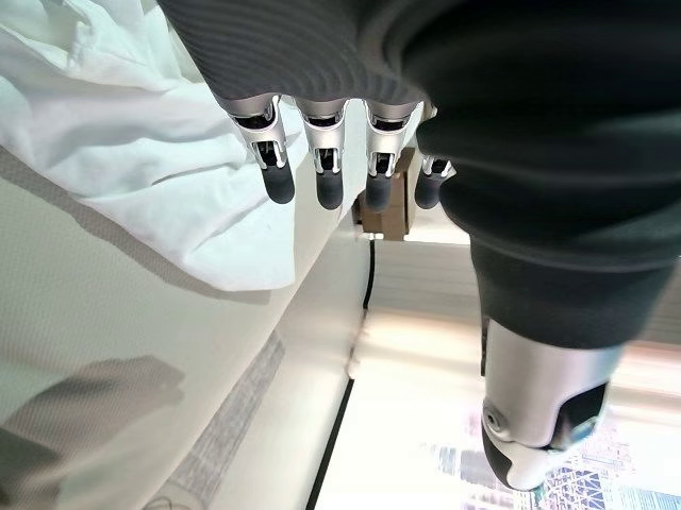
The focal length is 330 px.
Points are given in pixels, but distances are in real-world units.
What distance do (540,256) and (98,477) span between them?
44.2cm

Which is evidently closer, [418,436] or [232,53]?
[232,53]

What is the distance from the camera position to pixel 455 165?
6.9cm

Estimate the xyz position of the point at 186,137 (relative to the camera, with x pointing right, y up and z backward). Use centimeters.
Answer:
(-11.2, 9.3, -22.8)

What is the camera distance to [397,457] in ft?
6.799

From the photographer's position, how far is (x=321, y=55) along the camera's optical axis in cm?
6.7

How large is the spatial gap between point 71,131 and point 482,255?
0.230m

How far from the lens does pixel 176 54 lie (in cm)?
20.7

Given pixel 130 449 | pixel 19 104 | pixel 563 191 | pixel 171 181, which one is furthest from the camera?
pixel 130 449

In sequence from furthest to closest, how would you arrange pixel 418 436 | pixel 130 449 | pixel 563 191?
pixel 418 436, pixel 130 449, pixel 563 191

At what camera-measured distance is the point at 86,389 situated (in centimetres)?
27.3

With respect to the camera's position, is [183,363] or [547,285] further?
[183,363]

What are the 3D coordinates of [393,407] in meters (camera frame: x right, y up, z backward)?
(0.296, -0.935, -2.309)

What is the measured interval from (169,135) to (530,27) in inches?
9.14

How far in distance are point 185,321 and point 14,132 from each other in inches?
7.48

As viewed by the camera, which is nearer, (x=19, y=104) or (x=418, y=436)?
(x=19, y=104)

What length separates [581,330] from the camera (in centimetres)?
6.9

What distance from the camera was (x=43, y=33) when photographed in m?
0.159

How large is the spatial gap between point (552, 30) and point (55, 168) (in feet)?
0.829

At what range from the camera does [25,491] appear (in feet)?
0.987

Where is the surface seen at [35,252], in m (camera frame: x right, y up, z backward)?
(-0.205, 0.013, -0.215)

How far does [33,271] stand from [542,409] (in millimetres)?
293

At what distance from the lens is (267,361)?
133.5cm
